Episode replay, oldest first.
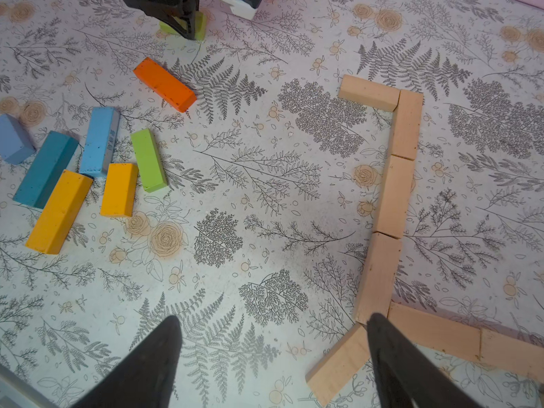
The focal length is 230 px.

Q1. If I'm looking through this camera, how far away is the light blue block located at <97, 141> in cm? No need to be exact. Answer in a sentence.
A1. The range from the camera to the light blue block located at <97, 141> is 29cm.

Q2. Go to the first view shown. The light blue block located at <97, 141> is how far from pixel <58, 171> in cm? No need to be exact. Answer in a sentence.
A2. Pixel <58, 171> and the light blue block located at <97, 141> sit about 6cm from each other.

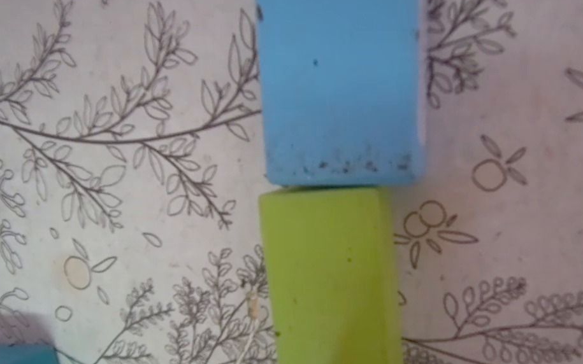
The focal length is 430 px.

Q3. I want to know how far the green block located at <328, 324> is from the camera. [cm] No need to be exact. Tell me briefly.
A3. The depth of the green block located at <328, 324> is 8cm.

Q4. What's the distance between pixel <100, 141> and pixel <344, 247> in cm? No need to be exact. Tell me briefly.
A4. The 3D distance between pixel <100, 141> and pixel <344, 247> comes to 7cm.

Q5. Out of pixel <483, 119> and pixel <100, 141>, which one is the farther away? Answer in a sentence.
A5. In this photo, of pixel <483, 119> and pixel <100, 141>, the more distant one is pixel <100, 141>.

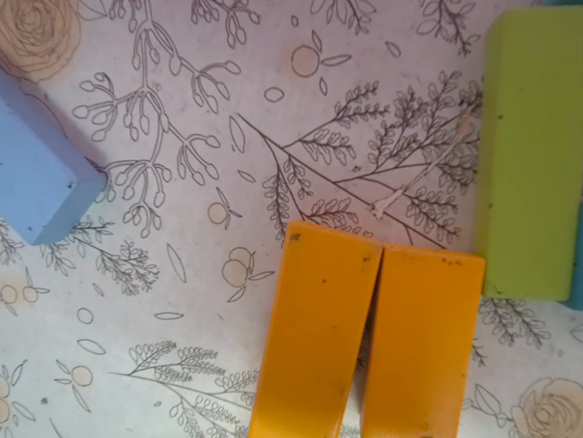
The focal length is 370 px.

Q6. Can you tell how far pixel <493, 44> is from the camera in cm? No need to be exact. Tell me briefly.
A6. Pixel <493, 44> appears at a camera distance of 11cm.

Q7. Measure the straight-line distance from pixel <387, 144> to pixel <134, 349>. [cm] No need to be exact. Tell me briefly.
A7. The Euclidean distance from pixel <387, 144> to pixel <134, 349> measures 11cm.

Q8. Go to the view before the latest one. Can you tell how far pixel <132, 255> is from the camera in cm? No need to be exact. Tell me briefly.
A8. The picture puts pixel <132, 255> at a depth of 12cm.

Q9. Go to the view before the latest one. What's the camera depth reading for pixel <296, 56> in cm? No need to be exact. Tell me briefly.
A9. The camera sees pixel <296, 56> at a depth of 8cm.

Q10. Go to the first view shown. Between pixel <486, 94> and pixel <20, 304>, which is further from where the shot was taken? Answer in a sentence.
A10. Comparing how far pixel <20, 304> and pixel <486, 94> are from the camera, the farther is pixel <486, 94>.

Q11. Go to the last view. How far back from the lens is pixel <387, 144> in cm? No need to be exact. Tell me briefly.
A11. Pixel <387, 144> appears at a camera distance of 12cm.

